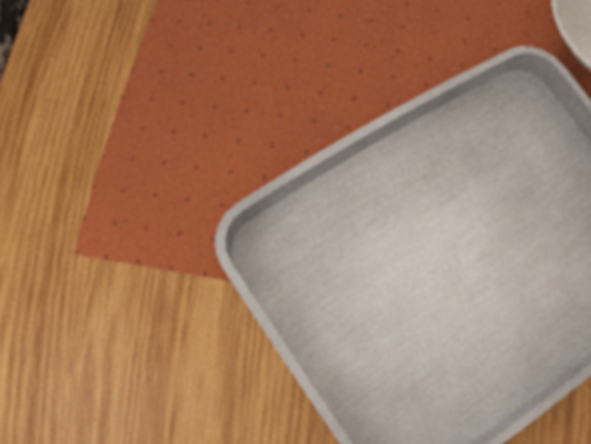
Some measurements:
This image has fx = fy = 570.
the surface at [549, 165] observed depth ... 36 cm
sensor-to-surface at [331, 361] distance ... 33 cm
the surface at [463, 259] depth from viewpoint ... 34 cm
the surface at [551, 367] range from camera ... 32 cm
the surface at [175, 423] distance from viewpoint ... 33 cm
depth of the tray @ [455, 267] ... 34 cm
